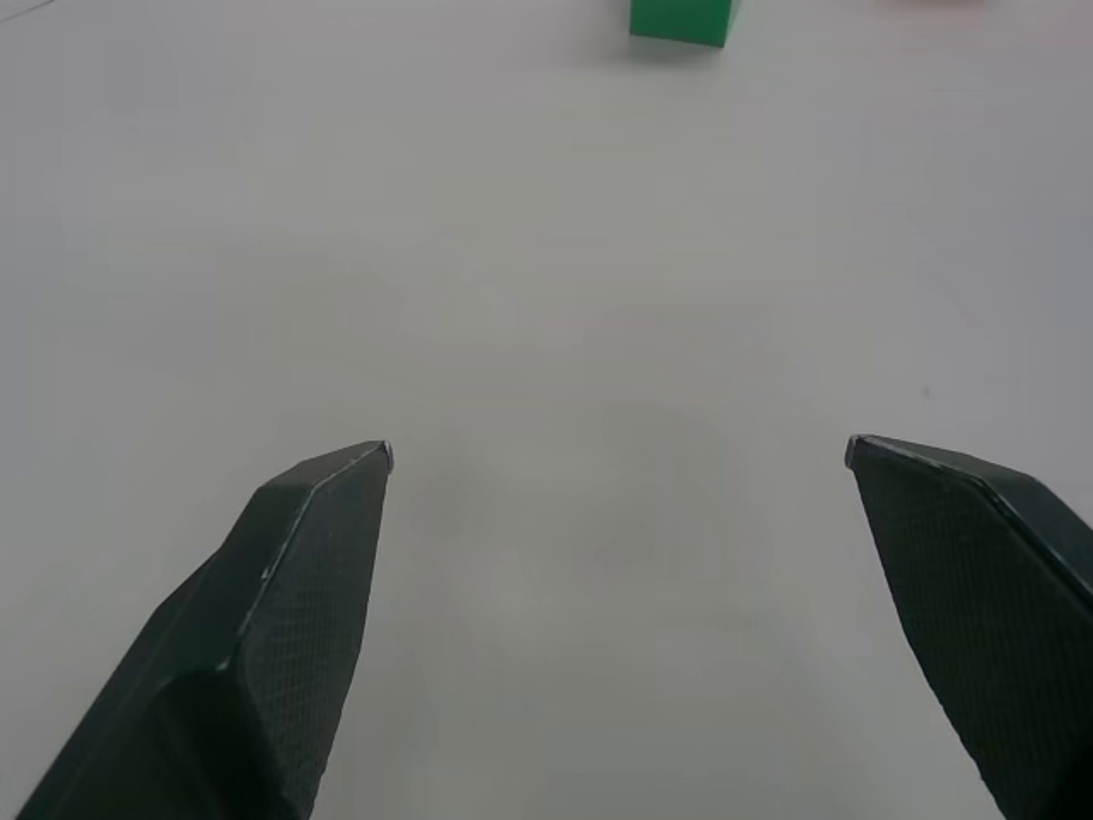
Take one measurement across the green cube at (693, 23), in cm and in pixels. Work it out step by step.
Real span ≈ 3.1 cm
Edge pixels: (631, 23), (728, 23)
Apparent span = 728 − 631 = 97 px
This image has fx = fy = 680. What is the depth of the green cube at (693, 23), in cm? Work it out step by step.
Depth = focal length × real span / apparent span = 680 × 3.1 / 97 = 21.7 cm
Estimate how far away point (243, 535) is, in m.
0.066
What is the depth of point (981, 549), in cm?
7.0
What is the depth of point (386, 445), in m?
0.101
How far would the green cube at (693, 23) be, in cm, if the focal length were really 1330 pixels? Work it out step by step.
Depth = focal length × real span / apparent span = 1330 × 3.1 / 97 = 42.5 cm
